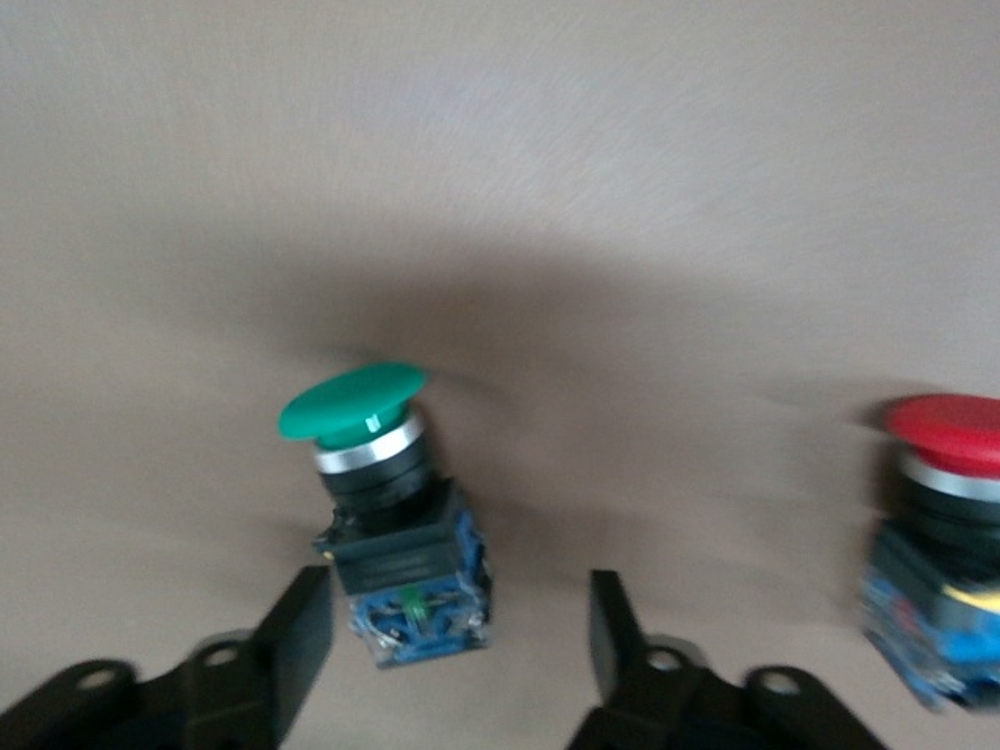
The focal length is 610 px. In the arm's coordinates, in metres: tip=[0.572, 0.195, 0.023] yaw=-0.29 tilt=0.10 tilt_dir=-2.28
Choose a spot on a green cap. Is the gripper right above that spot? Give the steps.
Green cap: at (360, 405)
Where the gripper would land: (464, 597)
Error right in the picture ≈ -0.024 m
Error up in the picture ≈ 0.055 m
Picture right, in the arm's axes = (cos(yaw), sin(yaw)) = (cos(-0.29), sin(-0.29)) = (0.958, -0.286)
Picture up, in the arm's axes = (-sin(yaw), cos(yaw)) = (0.286, 0.958)
Move = error right * picture right + error up * picture up = -0.024 * (0.958, -0.286) + 0.055 * (0.286, 0.958) = (-0.007, 0.060) m
Target = tip + move = (0.572, 0.195) + (-0.007, 0.060) = (0.565, 0.255) m
Distance to move = sqrt((-0.007)^2 + 0.060^2) = 0.060 m
Lined up (within 0.02 m)? 0.060 >= 0.02, so no
